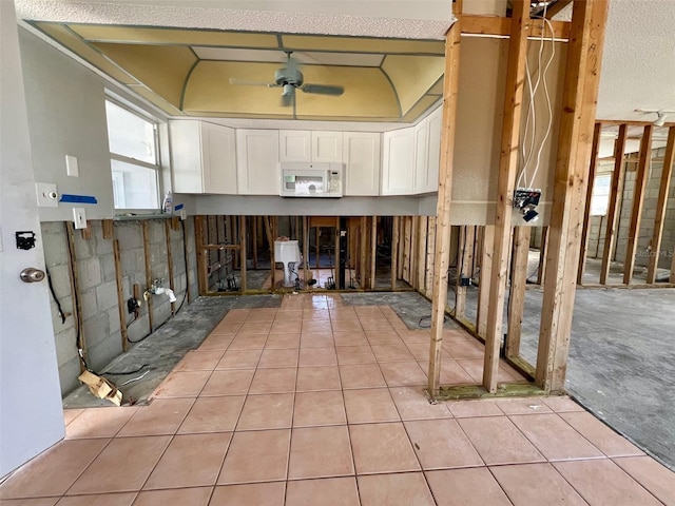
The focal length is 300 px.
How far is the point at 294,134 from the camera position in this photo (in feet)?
12.9

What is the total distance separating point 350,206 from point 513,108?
9.54 feet

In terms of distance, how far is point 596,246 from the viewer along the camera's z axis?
25.3ft

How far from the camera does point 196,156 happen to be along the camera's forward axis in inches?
145

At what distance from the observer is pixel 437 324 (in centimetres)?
203

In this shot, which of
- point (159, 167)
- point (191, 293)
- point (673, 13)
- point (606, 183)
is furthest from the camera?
point (606, 183)

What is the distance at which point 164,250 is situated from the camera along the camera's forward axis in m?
3.59

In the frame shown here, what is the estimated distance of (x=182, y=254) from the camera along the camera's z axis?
4129 mm

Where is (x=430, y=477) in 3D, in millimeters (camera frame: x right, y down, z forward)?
(465, 1117, 1516)

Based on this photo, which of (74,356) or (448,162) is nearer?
(448,162)

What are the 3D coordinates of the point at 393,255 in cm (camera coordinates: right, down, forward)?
(91, 4, 489)

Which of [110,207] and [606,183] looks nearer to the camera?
[110,207]

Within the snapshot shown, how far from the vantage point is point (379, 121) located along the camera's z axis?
3.75m

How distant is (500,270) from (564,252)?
0.43 m

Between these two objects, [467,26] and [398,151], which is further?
[398,151]

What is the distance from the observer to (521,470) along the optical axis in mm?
1552

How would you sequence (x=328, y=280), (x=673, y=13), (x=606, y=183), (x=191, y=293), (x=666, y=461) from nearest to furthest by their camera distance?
(x=666, y=461), (x=673, y=13), (x=191, y=293), (x=328, y=280), (x=606, y=183)

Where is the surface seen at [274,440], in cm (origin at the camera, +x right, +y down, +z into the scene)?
(-36, 108, 175)

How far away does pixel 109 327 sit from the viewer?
8.61ft

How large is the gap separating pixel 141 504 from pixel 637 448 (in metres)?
2.57

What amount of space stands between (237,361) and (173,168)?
98.3 inches

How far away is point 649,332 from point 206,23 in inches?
192

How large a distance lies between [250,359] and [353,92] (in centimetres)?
309
